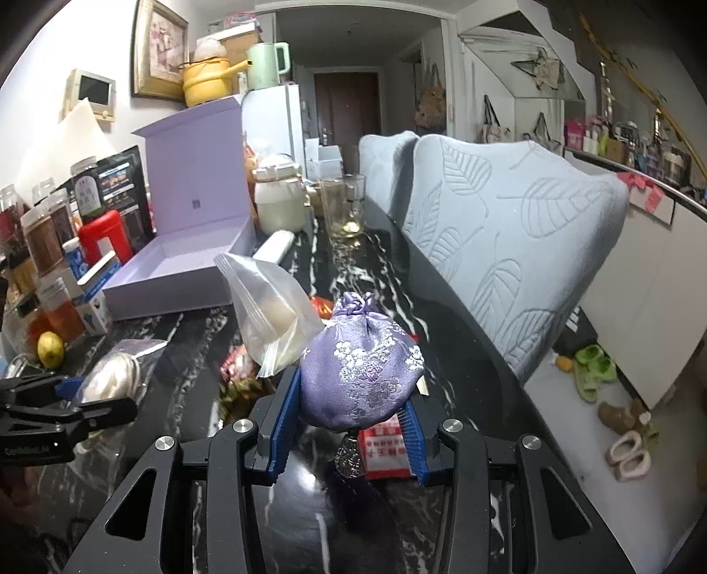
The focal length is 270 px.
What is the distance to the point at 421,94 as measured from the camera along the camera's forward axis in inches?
69.36

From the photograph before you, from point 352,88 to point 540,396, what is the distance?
3.987m

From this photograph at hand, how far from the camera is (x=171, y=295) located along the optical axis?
0.308 metres

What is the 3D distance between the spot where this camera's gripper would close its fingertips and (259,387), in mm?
65

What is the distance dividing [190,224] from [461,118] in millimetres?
1919

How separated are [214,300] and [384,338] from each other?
28.4 centimetres

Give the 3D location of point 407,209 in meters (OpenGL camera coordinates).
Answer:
(0.136, 0.208, -0.582)

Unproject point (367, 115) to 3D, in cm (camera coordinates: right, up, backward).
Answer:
(27.6, 260.8, -317.1)

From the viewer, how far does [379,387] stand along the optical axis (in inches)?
3.80

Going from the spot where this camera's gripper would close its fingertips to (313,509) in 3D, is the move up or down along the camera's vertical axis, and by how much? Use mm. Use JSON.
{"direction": "down", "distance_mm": 94}

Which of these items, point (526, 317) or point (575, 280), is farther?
point (526, 317)

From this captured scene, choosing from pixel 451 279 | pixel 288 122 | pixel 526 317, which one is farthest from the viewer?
pixel 288 122

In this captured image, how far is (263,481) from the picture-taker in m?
0.065

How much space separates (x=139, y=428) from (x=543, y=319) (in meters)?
0.403

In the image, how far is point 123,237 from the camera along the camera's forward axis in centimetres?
36.6

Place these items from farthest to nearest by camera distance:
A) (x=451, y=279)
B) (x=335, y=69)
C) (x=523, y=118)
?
(x=335, y=69) → (x=523, y=118) → (x=451, y=279)

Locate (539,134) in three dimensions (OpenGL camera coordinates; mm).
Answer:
(1613, 1410, -1538)

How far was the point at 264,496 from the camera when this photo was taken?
0.459ft

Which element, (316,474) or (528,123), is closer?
(316,474)

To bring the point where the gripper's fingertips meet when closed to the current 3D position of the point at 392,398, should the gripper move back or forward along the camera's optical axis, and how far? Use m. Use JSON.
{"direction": "back", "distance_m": 0.034}

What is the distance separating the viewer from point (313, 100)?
9.679ft

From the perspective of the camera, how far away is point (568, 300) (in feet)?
0.655

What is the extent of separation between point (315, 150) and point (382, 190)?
32.5cm

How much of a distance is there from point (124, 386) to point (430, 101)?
2.449 meters

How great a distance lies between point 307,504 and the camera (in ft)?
0.449

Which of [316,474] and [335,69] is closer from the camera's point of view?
[316,474]

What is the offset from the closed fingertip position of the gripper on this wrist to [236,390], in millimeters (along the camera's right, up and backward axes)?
(-72, -20, -28)
